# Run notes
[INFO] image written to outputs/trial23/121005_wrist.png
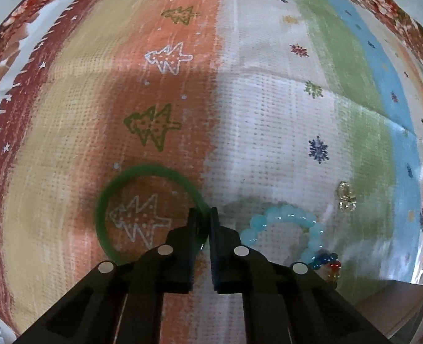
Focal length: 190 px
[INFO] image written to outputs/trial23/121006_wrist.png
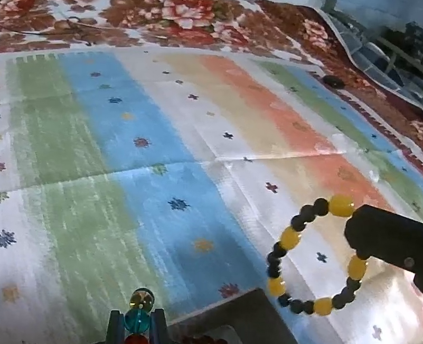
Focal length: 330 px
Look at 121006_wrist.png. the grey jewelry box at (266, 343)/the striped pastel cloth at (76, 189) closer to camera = The grey jewelry box.
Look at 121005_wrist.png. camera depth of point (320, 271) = 125 mm.
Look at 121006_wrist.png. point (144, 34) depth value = 835 mm.
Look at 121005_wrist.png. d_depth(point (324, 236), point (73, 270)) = 31 mm.
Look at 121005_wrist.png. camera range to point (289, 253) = 123 mm.
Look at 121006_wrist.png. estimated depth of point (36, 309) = 227 mm.
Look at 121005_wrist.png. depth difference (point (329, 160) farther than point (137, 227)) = 28 mm.
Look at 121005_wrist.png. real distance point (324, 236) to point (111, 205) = 164 mm.
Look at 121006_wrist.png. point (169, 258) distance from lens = 311 mm.
